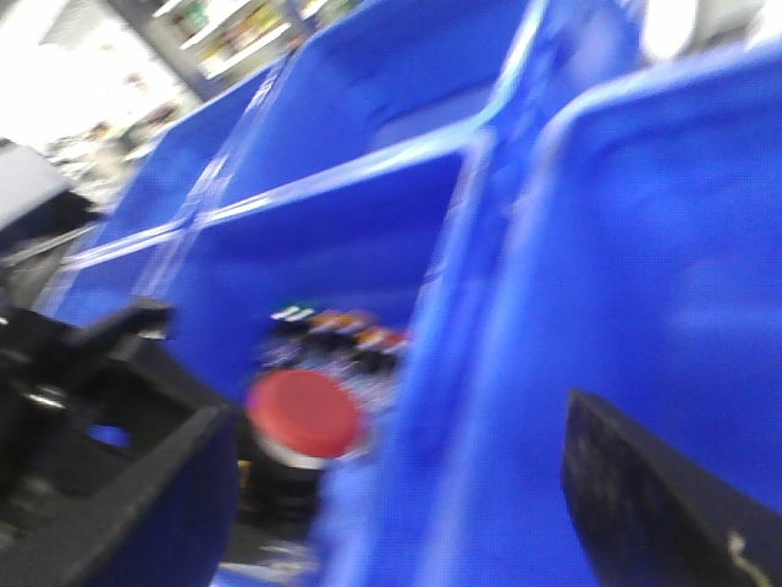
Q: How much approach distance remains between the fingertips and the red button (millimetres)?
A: 58 mm
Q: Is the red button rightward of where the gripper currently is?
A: no
